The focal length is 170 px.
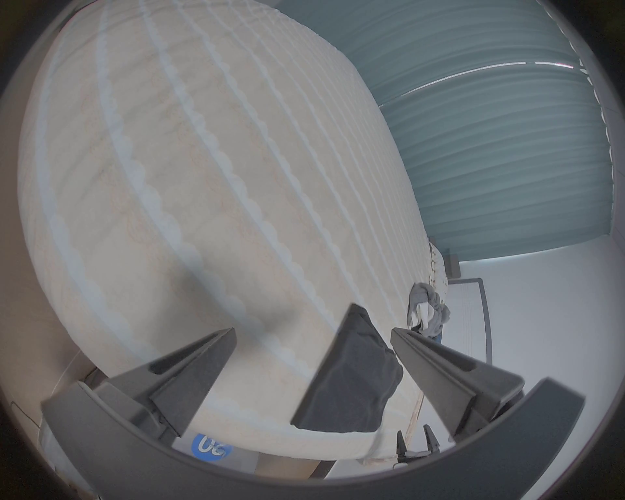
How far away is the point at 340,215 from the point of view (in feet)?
0.92

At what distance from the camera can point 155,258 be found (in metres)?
0.10

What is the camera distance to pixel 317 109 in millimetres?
283

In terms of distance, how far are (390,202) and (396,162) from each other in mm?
475

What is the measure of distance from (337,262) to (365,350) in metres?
0.14

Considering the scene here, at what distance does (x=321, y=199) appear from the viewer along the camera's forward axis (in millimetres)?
246

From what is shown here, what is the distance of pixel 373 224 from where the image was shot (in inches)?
14.91

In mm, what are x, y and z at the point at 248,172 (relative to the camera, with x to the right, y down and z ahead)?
(-67, -82, 164)

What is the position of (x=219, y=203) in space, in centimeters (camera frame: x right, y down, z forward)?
(-8.3, -4.2, 13.9)

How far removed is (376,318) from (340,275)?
0.543 feet

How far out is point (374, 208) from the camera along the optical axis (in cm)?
39.7

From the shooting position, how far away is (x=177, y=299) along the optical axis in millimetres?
103

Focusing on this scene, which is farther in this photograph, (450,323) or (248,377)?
(450,323)

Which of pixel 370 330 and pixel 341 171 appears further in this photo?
pixel 341 171

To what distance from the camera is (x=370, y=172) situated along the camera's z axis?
429 millimetres

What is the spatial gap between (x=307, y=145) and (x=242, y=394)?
331 millimetres

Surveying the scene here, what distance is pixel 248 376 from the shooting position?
0.13 m

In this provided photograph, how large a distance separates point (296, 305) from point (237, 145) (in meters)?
0.19

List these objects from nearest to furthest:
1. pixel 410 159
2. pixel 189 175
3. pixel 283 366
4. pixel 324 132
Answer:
1. pixel 189 175
2. pixel 283 366
3. pixel 324 132
4. pixel 410 159

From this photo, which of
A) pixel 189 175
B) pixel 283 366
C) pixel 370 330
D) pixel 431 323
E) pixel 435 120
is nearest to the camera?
pixel 189 175

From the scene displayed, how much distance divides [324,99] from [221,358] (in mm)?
480

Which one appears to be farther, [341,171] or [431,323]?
[431,323]

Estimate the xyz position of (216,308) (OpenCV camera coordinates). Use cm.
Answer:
(-7.9, 4.8, 12.5)
